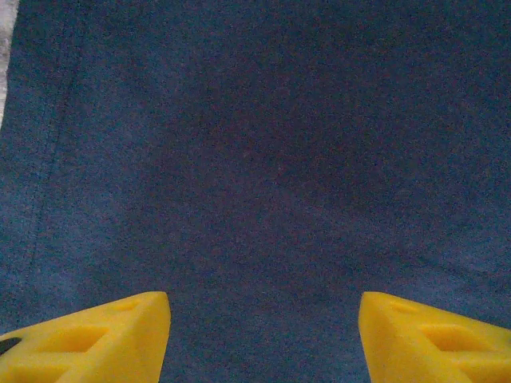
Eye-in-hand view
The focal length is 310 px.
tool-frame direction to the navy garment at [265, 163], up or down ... Up.
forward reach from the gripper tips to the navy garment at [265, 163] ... 4.3 centimeters.
